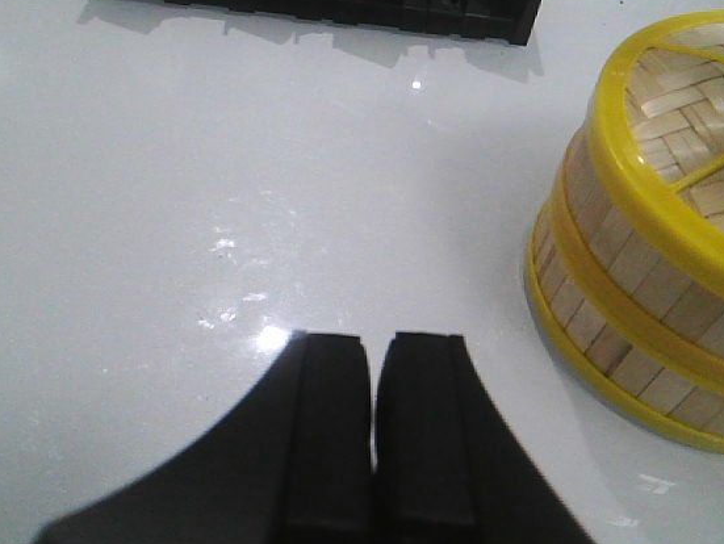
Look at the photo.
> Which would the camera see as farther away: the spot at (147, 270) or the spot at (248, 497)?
The spot at (147, 270)
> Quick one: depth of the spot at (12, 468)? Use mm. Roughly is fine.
Roughly 329 millimetres
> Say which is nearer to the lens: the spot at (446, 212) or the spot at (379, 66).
The spot at (446, 212)
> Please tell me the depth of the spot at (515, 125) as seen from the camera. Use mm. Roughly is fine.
Roughly 527 millimetres
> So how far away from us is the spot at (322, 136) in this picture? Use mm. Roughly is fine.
Roughly 496 millimetres
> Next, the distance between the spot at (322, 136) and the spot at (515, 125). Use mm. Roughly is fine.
Roughly 162 millimetres
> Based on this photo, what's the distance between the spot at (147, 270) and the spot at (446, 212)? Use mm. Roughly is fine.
Roughly 206 millimetres
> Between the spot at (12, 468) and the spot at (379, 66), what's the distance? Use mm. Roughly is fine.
Roughly 404 millimetres
